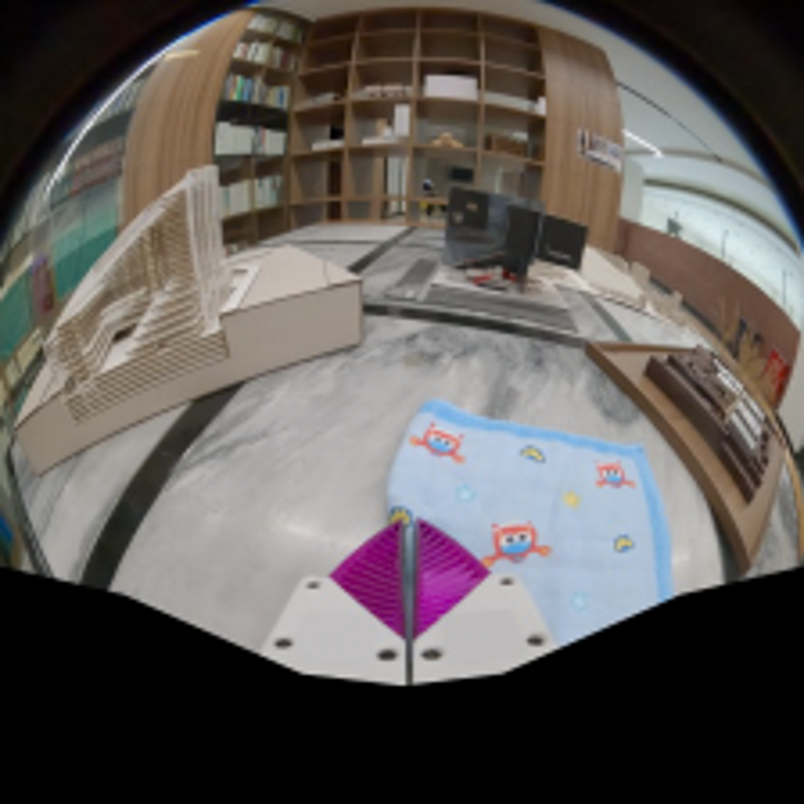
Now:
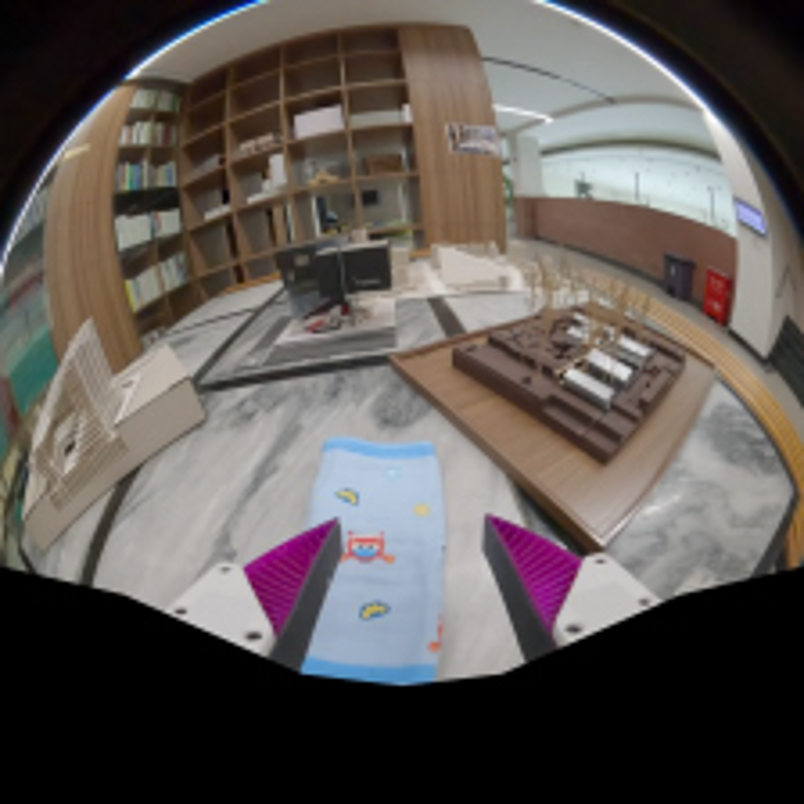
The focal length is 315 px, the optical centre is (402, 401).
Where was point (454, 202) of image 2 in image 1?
[571, 204]
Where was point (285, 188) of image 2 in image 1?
[405, 139]
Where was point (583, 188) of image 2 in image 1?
[674, 227]
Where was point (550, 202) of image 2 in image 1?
[645, 231]
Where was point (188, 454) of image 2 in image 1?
[338, 384]
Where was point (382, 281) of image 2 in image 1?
[572, 259]
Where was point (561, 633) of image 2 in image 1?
out of view
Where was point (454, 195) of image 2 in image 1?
[573, 197]
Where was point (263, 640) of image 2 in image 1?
on the gripper
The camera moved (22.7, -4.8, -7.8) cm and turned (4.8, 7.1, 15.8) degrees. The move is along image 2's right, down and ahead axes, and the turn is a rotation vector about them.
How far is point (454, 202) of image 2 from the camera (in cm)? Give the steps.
Same point in image 1: (571, 204)
Lens distortion: too large to triangulate
Depth: about 223.6 cm
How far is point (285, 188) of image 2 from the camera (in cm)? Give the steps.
Same point in image 1: (405, 139)
Lens distortion: too large to triangulate
Depth: about 206.7 cm
